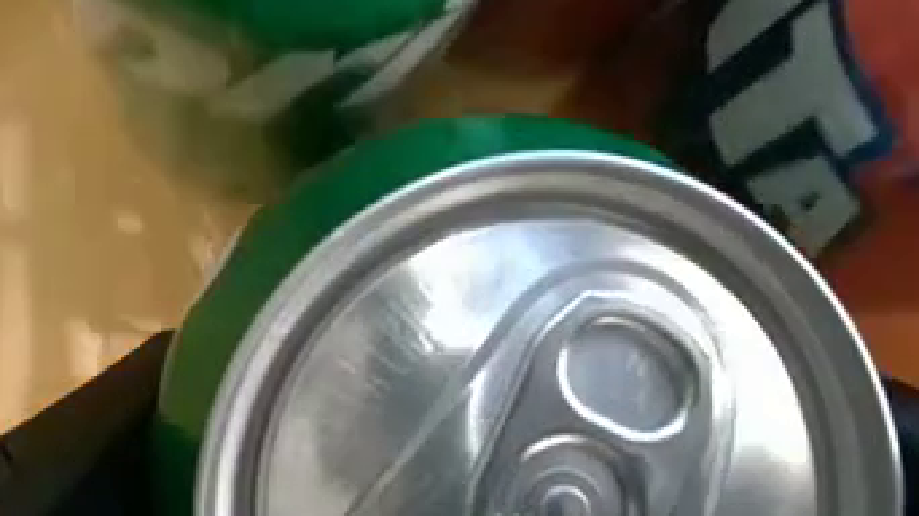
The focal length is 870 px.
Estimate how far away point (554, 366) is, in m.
0.072
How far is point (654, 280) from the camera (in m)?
0.074
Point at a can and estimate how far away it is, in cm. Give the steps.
Pixel: (541, 447)
Endpoints: (162, 408), (885, 408)
Size in the image = 885 - 162 = 723 px
Actual size: about 6.2 cm
Depth = focal length * actual size / size in the image = 870 * 6.2 / 723 = 7.5 cm
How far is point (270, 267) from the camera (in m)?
0.077
